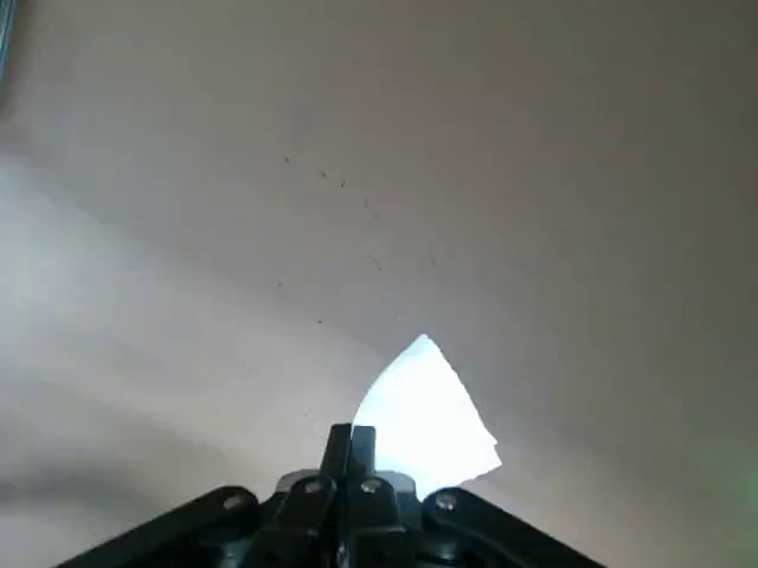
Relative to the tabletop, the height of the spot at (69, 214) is 0.0 cm.
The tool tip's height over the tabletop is 30.8 cm.
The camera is 43.8 cm above the tabletop.
